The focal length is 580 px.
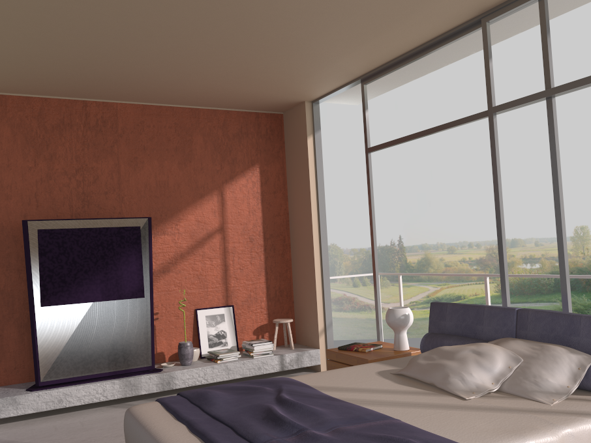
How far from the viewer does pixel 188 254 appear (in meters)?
6.59

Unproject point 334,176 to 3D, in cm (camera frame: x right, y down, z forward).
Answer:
(160, -184, 2380)

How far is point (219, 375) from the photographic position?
6055mm

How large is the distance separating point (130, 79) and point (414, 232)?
18629 mm

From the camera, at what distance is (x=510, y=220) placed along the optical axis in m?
22.3

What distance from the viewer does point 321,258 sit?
6706 millimetres

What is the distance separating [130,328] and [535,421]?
418 cm

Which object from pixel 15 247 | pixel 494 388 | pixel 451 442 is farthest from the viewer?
pixel 15 247

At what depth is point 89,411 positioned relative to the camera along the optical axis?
18.2ft

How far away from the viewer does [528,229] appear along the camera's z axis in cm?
2217

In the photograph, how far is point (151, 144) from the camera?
648 cm

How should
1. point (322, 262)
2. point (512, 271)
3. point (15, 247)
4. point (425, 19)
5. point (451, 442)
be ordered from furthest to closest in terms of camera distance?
point (512, 271) → point (322, 262) → point (15, 247) → point (425, 19) → point (451, 442)

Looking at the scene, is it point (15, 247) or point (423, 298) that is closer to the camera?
point (15, 247)

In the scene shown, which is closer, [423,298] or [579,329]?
[579,329]

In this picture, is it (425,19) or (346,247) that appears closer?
(425,19)

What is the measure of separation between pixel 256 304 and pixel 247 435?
4331 millimetres

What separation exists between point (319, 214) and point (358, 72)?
1.73 meters

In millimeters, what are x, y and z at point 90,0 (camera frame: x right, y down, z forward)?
(-1359, -1472, 3871)

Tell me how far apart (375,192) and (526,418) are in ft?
68.8

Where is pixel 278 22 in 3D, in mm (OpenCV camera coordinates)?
(-126, -1516, 4409)

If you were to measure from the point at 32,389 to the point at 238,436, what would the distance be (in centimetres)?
350

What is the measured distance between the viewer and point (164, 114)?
6.58m

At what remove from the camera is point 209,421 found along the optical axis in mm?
2929
